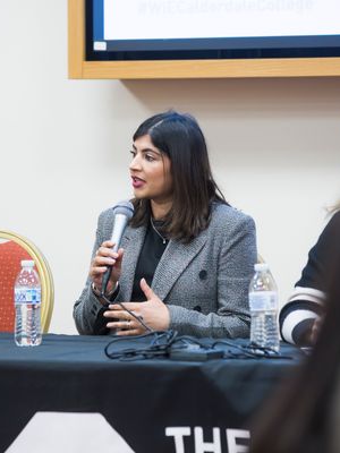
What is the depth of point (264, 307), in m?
4.83
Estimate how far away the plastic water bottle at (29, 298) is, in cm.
495.2
